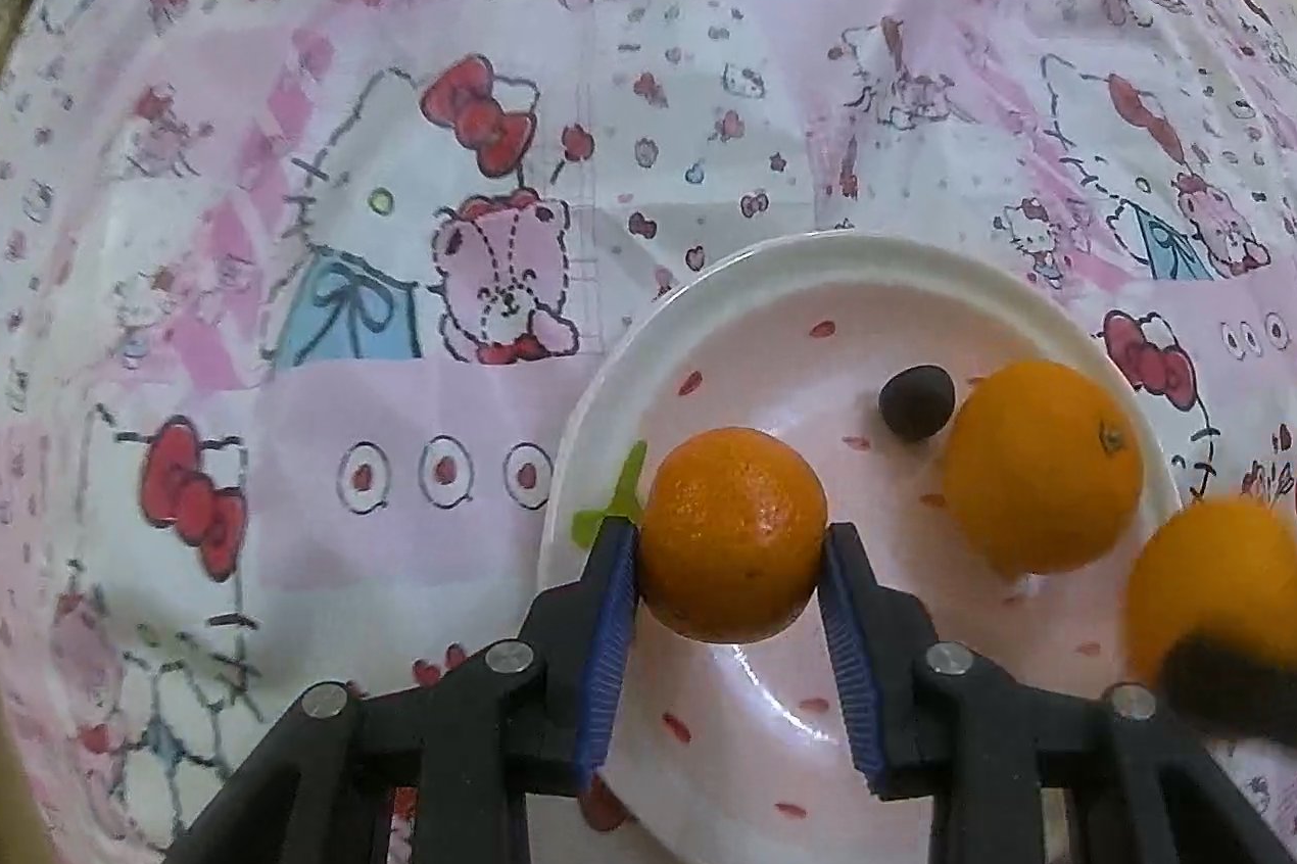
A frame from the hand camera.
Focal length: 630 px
**If this photo were cropped to just its left half, would most of the dark grape at 916,398 survive the crop?**
No.

**If the dark grape at 916,398 were pushed to the right in the image, would it end up nearer the photo's centre?**
No.

